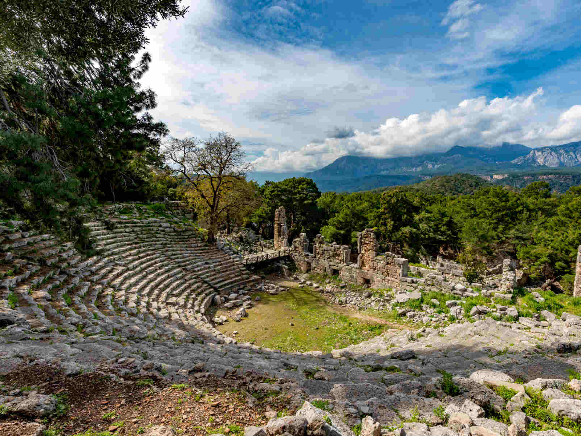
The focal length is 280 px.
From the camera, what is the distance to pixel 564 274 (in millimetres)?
17820

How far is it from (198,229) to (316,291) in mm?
9533

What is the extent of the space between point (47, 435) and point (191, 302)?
34.4ft

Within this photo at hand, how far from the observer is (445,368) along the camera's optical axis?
5.78 metres

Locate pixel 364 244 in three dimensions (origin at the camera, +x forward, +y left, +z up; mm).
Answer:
(17140, -4691, -1658)

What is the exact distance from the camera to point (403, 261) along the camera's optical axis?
14.5 meters

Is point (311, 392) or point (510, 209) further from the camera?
point (510, 209)

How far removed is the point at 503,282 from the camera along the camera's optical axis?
37.7 feet

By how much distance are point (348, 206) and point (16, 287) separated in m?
28.6

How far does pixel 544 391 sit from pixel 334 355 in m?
5.05

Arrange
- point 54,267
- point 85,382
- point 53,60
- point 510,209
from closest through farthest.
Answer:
point 85,382, point 53,60, point 54,267, point 510,209

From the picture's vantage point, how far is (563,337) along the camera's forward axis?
6522 mm

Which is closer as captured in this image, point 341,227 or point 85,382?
point 85,382

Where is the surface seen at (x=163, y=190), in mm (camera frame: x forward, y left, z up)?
(29212, 12835, 2821)

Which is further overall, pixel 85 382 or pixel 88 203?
pixel 88 203

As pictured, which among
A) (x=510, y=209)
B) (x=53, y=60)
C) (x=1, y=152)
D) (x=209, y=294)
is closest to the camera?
(x=1, y=152)

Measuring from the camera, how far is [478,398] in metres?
3.64

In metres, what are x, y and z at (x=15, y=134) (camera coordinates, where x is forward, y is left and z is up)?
(6.16, 5.74, 1.73)

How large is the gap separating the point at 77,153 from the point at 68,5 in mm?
3774

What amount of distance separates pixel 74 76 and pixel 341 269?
16.0 m

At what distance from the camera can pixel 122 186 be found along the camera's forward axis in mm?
23141

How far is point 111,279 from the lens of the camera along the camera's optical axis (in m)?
11.5

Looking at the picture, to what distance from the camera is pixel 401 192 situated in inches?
1182
